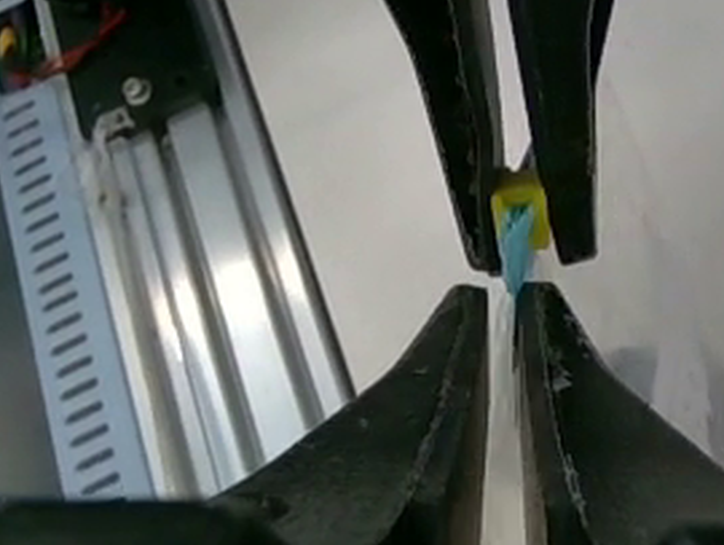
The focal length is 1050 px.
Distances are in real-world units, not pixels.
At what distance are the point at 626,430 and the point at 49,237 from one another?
0.460 metres

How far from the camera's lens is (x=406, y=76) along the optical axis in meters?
0.481

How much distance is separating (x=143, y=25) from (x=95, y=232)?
4.13 inches

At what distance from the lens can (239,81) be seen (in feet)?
1.674

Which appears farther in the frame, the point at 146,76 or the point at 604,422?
the point at 146,76

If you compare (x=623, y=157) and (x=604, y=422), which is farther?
(x=623, y=157)

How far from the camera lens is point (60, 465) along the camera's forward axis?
483 millimetres

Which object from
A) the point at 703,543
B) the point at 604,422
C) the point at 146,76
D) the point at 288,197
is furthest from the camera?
the point at 146,76

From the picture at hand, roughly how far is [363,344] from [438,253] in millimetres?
49

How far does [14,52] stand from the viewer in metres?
0.558

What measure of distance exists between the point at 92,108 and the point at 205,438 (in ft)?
0.570

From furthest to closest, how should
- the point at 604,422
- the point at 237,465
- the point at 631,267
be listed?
the point at 237,465 > the point at 631,267 > the point at 604,422

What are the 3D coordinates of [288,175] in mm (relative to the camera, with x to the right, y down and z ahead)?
(-32, -45, 487)

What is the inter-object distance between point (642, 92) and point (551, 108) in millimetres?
316

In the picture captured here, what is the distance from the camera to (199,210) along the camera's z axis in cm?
49.6

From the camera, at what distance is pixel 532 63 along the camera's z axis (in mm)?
137

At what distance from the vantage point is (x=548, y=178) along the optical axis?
14.9cm

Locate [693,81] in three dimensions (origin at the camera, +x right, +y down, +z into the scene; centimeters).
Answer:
(14.1, -8.1, 43.0)

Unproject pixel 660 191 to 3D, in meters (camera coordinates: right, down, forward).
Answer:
(0.124, -0.033, 0.423)

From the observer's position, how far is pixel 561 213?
15.3 centimetres

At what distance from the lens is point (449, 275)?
446mm

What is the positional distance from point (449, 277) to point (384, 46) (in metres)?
0.119
